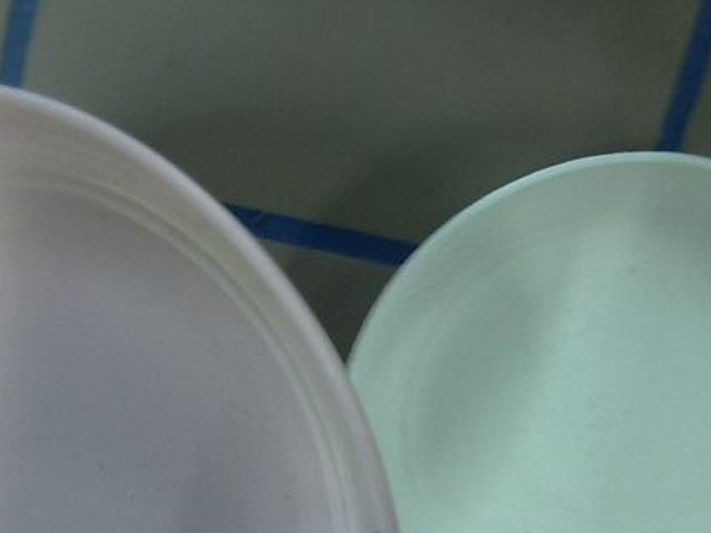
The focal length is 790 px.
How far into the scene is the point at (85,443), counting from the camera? 19.7 centimetres
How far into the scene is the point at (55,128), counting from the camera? 16.3 centimetres
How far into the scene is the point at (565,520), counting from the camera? 30.0 centimetres
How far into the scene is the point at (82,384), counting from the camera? 19.4 centimetres
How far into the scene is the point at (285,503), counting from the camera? 17.9 centimetres
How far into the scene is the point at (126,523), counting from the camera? 19.6 centimetres
